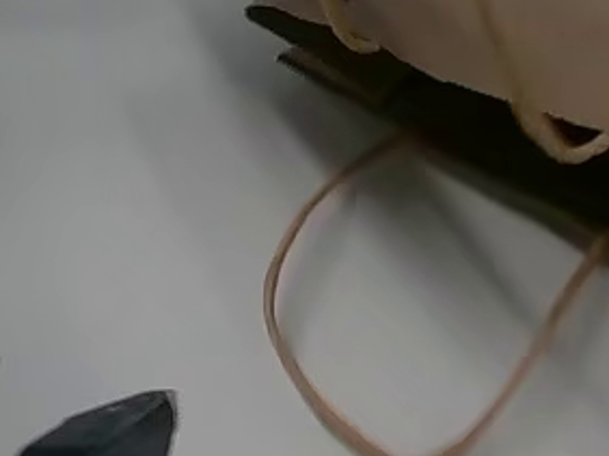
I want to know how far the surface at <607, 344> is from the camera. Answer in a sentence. The estimated depth of the surface at <607, 344> from the camera is 8.0 inches.
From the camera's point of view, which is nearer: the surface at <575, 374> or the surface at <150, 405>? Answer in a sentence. For the surface at <575, 374> versus the surface at <150, 405>, closer to the camera is the surface at <150, 405>.
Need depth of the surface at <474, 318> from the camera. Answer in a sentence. In this image, the depth of the surface at <474, 318> is roughly 8.4 inches.
